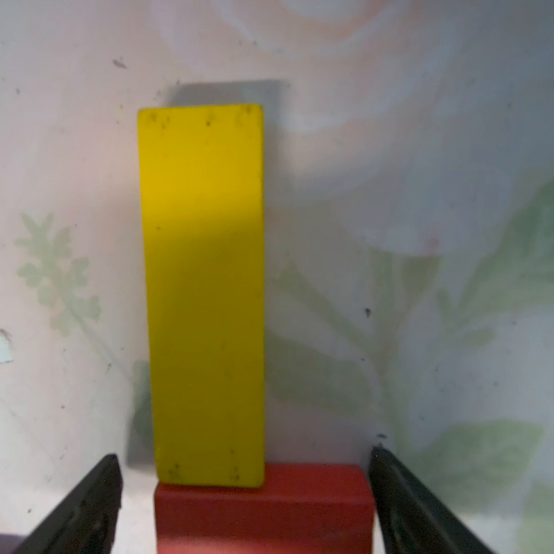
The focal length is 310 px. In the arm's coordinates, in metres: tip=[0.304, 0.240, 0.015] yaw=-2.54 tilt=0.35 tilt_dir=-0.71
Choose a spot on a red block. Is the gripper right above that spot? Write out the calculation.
Red block: at (308, 512)
Spot straight below the gripper: (236, 461)
Error right in the picture ≈ 0.020 m
Error up in the picture ≈ -0.004 m
Picture right, in the arm's axes = (cos(yaw), sin(yaw)) = (cos(-2.54), sin(-2.54)) = (-0.824, -0.566)
Picture up, in the arm's axes = (-sin(yaw), cos(yaw)) = (0.566, -0.824)
Move = error right × picture right + error up × picture up = 0.020 × (-0.824, -0.566) + (-0.004) × (0.566, -0.824) = (-0.019, -0.008) m
New position = tip + move = (0.304, 0.240) + (-0.019, -0.008) = (0.285, 0.232) m
Length of the move = √((-0.019)² + (-0.008)²) = 0.021 m
Lined up (within 0.02 m)? 0.021 ≥ 0.02, so no
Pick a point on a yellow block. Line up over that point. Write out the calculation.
Yellow block: at (201, 147)
Spot straight below the gripper: (236, 461)
Error right in the picture ≈ -0.008 m
Error up in the picture ≈ 0.083 m
Picture right, in the arm's axes = (cos(yaw), sin(yaw)) = (cos(-2.54), sin(-2.54)) = (-0.824, -0.566)
Picture up, in the arm's axes = (-sin(yaw), cos(yaw)) = (0.566, -0.824)
Move = error right × picture right + error up × picture up = -0.008 × (-0.824, -0.566) + 0.083 × (0.566, -0.824) = (0.054, -0.064) m
New position = tip + move = (0.304, 0.240) + (0.054, -0.064) = (0.358, 0.176) m
Length of the move = √(0.054² + (-0.064)²) = 0.084 m
Lined up to begin with (within 0.02 m)? 0.084 ≥ 0.02, so no
